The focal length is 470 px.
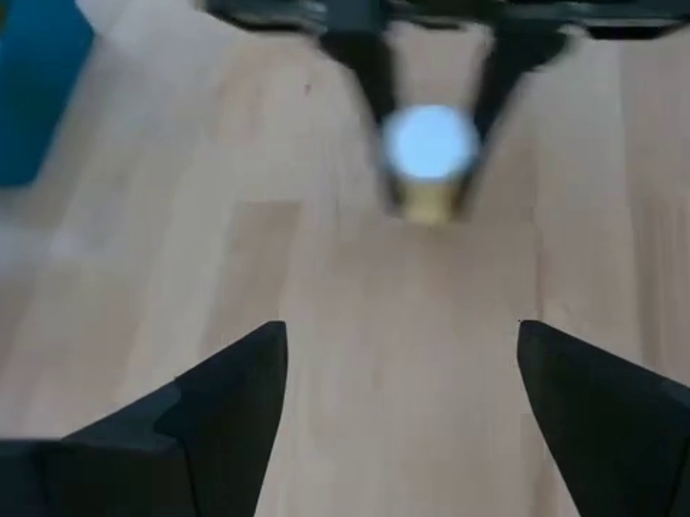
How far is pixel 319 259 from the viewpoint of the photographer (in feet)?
0.910

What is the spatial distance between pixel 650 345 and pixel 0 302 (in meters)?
0.407

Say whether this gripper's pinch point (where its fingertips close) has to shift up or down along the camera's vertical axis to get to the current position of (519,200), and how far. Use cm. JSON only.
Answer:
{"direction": "up", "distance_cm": 5.3}

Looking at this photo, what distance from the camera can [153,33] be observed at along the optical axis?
40.4cm

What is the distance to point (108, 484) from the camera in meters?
0.046

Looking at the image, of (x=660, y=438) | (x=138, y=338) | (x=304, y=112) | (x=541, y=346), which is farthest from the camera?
(x=304, y=112)

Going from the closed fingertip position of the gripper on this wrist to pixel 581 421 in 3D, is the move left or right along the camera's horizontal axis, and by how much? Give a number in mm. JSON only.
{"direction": "right", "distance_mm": 27}

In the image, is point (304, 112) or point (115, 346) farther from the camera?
point (304, 112)

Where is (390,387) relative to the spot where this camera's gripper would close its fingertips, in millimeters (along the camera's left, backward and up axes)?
(-9, -129, -46)

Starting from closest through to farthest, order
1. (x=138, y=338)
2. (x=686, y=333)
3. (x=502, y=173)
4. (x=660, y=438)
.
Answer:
1. (x=660, y=438)
2. (x=686, y=333)
3. (x=502, y=173)
4. (x=138, y=338)

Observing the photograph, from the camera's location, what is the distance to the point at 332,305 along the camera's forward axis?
10.41 inches

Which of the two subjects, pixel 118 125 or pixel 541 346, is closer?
pixel 541 346

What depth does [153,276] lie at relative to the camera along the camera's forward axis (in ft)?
1.008

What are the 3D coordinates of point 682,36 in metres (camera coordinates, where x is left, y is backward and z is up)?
(-0.199, -0.266, 0.131)

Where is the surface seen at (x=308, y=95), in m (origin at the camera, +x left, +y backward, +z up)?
(0.026, -0.329, 0.115)

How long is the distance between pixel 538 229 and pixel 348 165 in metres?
0.121

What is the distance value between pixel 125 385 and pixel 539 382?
259 mm

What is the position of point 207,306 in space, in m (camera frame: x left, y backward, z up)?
(0.084, -0.287, -0.029)

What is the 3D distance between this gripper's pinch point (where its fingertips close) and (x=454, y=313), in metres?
0.141

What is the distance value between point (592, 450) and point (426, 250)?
7.40 inches

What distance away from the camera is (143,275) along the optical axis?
0.310m

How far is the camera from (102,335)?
300 millimetres

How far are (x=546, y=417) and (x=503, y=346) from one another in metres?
0.144

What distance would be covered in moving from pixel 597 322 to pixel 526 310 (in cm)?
3.3

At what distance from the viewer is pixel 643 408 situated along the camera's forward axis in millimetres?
64

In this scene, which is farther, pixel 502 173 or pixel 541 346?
pixel 502 173

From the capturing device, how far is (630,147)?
0.820 ft
